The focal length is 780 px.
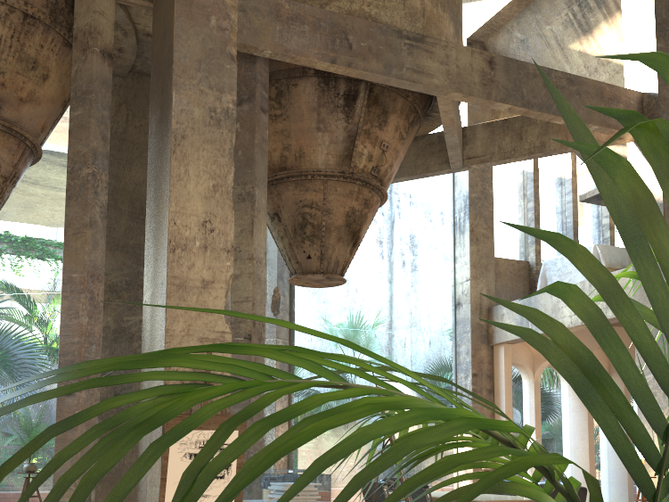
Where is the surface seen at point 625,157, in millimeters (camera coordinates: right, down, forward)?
(5390, -1696, 14960)

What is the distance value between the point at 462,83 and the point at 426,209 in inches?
1921

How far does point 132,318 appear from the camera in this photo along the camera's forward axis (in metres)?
10.4

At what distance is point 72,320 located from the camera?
8.15 metres

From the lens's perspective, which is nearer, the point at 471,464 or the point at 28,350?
the point at 471,464

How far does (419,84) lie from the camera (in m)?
9.95

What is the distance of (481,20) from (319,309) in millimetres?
40790

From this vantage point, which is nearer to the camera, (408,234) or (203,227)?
(203,227)

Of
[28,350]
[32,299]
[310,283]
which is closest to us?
[310,283]

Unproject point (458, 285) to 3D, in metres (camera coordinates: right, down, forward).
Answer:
(2.39, 0.68, 15.24)

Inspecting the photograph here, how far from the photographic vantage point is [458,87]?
1019cm

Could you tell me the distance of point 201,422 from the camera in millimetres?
472

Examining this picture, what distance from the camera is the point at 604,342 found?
511mm

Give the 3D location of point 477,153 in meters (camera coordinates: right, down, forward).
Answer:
(2.21, -1.47, 12.48)

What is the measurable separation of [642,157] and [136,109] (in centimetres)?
709

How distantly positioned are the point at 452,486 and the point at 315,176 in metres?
48.8

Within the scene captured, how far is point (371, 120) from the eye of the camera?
10.6 meters

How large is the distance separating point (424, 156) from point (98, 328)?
649 centimetres

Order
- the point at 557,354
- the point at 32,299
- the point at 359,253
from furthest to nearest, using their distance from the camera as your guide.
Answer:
the point at 359,253 > the point at 32,299 > the point at 557,354

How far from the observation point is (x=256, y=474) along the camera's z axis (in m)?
0.41

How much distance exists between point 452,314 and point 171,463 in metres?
45.3

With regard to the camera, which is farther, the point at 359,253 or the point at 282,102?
the point at 359,253

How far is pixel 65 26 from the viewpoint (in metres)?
9.43
